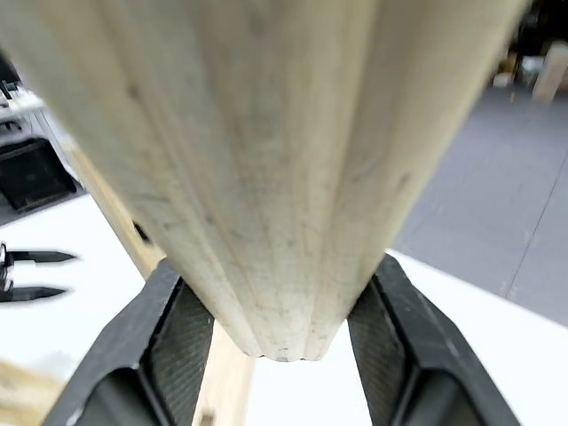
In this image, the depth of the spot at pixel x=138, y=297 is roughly 0.064 m.
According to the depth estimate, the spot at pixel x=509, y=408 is 0.046 m from the camera.
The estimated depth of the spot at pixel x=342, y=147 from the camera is 0.037 m.
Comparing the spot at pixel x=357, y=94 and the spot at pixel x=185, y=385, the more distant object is the spot at pixel x=185, y=385.
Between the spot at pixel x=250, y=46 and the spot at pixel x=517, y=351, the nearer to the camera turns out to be the spot at pixel x=250, y=46.
